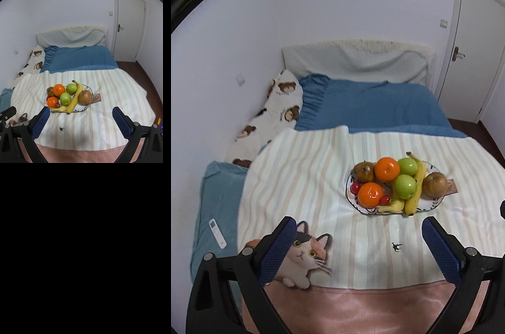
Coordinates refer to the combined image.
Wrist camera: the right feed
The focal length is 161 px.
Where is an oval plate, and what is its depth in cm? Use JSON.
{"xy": [434, 204], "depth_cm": 38.3}
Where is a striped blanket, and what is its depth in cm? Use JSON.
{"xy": [304, 182], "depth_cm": 41.8}
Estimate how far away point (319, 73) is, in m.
1.399
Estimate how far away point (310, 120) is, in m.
1.084
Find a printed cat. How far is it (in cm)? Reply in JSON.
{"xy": [302, 258], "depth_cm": 29.4}
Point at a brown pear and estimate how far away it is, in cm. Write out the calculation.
Location: (363, 171)
Opposite edges: (352, 173), (374, 172)
Size in the image = √((374 - 352)² + (173 - 172)²) = 22 px
Real size ≈ 6.0 cm
Depth = focal length × real size / size in the image = 161 × 6.0 / 22 = 43.9 cm
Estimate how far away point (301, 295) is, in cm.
25.7
